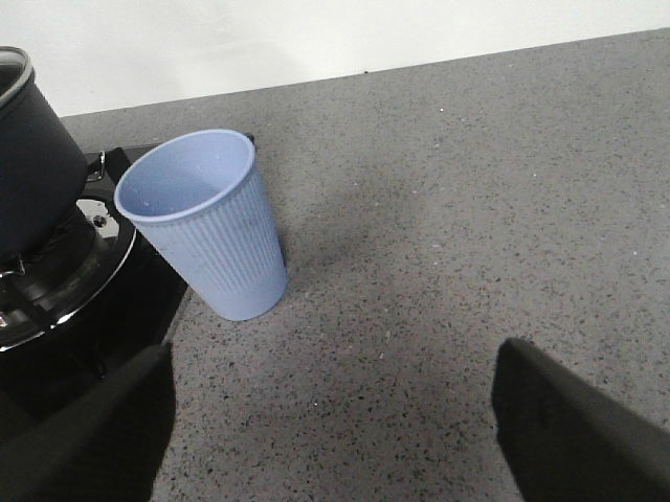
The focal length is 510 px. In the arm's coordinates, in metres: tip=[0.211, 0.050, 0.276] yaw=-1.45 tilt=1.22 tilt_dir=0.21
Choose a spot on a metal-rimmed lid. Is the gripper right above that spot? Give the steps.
Metal-rimmed lid: at (15, 62)
Going straight down, the gripper lands: below the picture
Error right in the picture ~ -0.217 m
Error up in the picture ~ 0.284 m
Picture right, in the arm's axes = (cos(yaw), sin(yaw)) = (cos(-1.45), sin(-1.45)) = (0.121, -0.993)
Picture up, in the arm's axes = (-sin(yaw), cos(yaw)) = (0.993, 0.121)
Move = error right * picture right + error up * picture up = -0.217 * (0.121, -0.993) + 0.284 * (0.993, 0.121) = (0.256, 0.250) m
Goal = tip + move = (0.211, 0.050) + (0.256, 0.250) = (0.467, 0.300) m
Length of the move = sqrt(0.256**2 + 0.250**2) = 0.358 m
Lined up (within 0.02 m)? 0.358 >= 0.02, so no
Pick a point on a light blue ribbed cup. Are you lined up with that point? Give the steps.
Light blue ribbed cup: at (178, 201)
Going straight down, the gripper lands: below the picture
Error right in the picture ~ -0.122 m
Error up in the picture ~ 0.201 m
Picture right, in the arm's axes = (cos(yaw), sin(yaw)) = (cos(-1.45), sin(-1.45)) = (0.121, -0.993)
Picture up, in the arm's axes = (-sin(yaw), cos(yaw)) = (0.993, 0.121)
Move = error right * picture right + error up * picture up = -0.122 * (0.121, -0.993) + 0.201 * (0.993, 0.121) = (0.185, 0.145) m
Goal = tip + move = (0.211, 0.050) + (0.185, 0.145) = (0.396, 0.195) m
Length of the move = sqrt(0.185**2 + 0.145**2) = 0.235 m
Lined up (within 0.02 m)? 0.235 >= 0.02, so no
